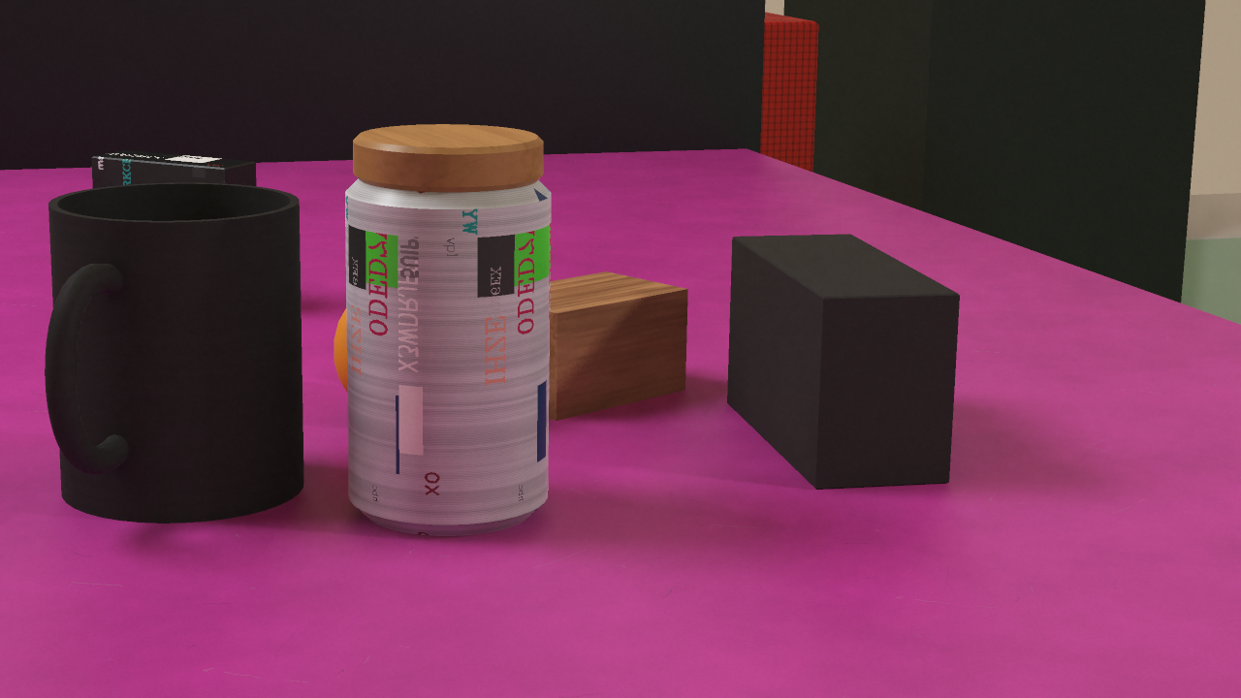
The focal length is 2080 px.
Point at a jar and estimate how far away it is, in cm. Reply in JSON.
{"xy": [448, 328], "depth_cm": 70.2}
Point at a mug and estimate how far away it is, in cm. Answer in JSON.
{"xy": [175, 350], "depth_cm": 71.9}
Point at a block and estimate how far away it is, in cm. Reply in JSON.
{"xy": [614, 342], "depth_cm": 89.2}
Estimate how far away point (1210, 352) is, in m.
1.02
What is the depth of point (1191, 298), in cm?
328.4
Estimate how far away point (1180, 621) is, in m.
0.66
